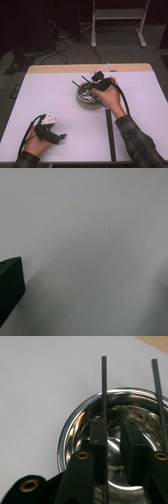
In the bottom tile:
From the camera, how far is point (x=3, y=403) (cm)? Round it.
26 cm.

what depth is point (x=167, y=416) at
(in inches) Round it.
6 in.

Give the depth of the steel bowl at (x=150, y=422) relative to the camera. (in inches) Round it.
7 in.

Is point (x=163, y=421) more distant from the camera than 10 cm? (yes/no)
Yes.

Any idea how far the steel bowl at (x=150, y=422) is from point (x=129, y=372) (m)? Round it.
0.11 m.

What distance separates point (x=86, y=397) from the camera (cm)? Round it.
24 cm.

